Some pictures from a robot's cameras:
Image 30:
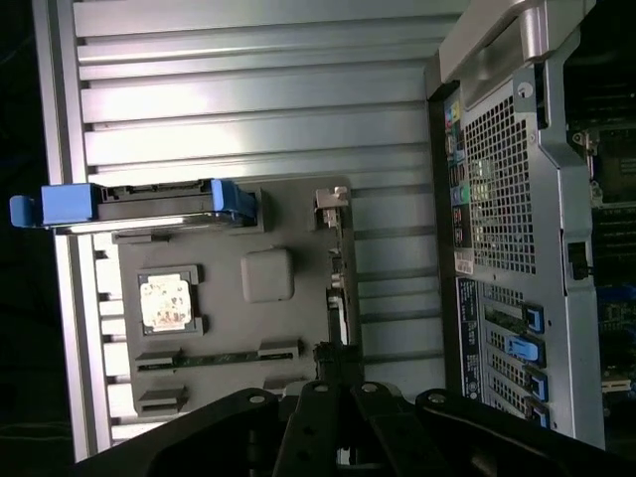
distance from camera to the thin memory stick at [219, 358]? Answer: 350 mm.
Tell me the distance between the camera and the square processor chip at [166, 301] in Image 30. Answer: 348 mm.
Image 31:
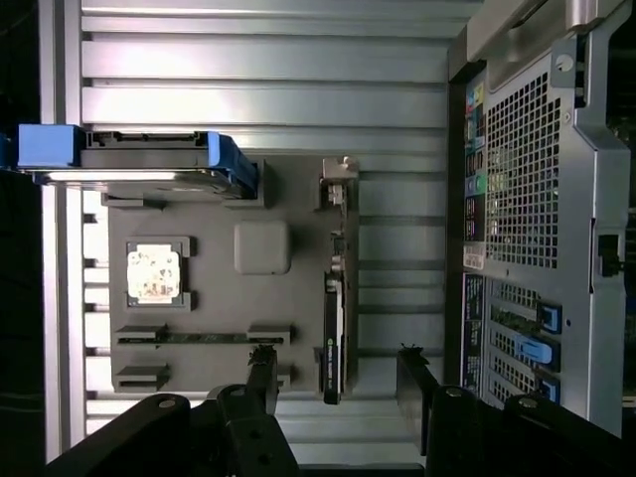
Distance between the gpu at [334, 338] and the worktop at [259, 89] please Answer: 223 mm.
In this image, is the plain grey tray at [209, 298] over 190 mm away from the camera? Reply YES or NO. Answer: YES.
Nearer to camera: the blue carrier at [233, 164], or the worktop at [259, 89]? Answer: The blue carrier.
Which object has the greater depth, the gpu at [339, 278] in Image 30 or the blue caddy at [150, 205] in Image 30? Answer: The gpu.
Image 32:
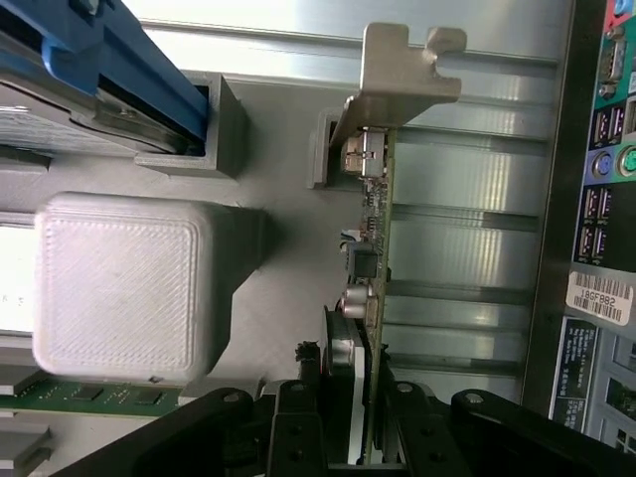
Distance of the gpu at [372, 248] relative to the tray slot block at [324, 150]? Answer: 49 mm.
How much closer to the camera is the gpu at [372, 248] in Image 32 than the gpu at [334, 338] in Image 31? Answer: 143 mm.
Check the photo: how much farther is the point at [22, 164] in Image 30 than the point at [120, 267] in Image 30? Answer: 844 mm.
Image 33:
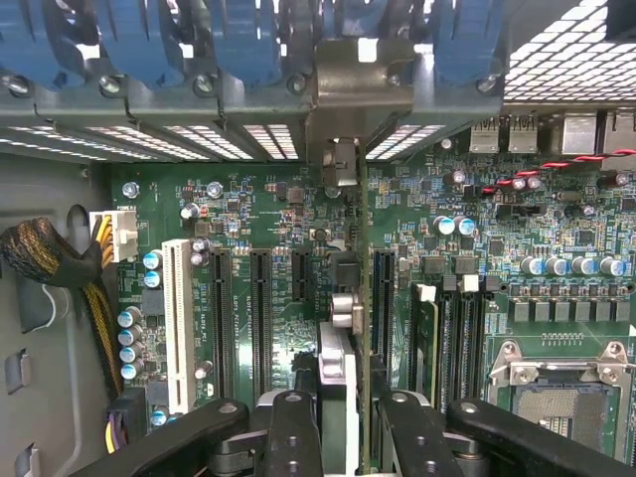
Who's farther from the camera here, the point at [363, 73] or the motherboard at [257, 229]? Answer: The motherboard at [257, 229].
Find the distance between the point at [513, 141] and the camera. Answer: 178 mm.
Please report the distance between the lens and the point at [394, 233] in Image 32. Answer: 205 mm.
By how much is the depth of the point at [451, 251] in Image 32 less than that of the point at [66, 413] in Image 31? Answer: 149 mm.
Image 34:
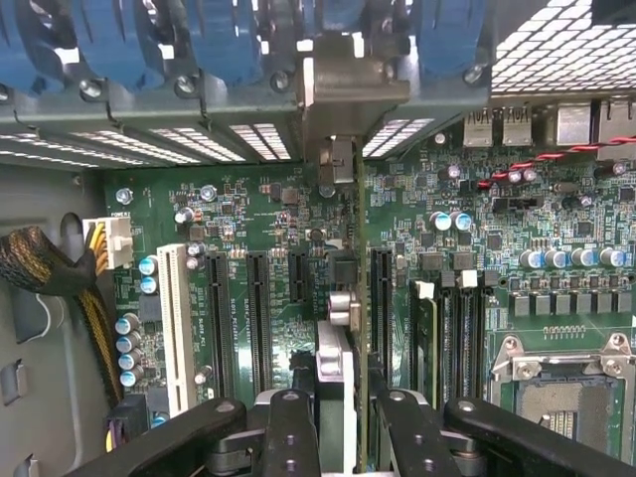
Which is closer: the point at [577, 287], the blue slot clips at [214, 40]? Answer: The blue slot clips at [214, 40].
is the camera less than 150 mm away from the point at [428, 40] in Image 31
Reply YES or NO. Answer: NO.
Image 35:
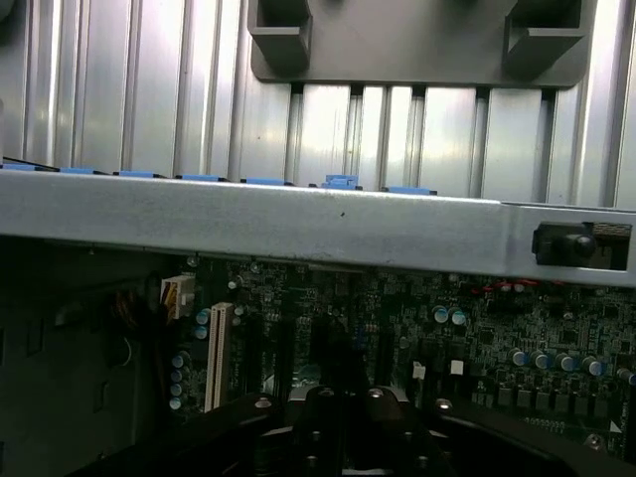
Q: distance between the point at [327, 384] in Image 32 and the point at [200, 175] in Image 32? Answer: 112 mm.
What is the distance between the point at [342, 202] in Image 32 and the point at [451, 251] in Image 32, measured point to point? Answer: 64 mm.
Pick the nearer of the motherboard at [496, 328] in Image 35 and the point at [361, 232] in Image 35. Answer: The point at [361, 232] in Image 35.
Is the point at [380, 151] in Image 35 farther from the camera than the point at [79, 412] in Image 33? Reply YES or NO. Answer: YES.
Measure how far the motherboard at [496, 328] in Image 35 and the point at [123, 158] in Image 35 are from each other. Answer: 273 mm.
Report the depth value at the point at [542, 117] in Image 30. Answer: 220 mm.
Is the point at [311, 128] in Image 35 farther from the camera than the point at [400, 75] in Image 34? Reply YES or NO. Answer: YES.
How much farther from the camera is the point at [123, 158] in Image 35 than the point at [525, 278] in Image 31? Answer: 39 mm.
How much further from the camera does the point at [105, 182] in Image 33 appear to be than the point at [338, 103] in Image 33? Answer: 113 mm.
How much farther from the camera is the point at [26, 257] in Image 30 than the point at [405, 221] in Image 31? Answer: 863 mm.
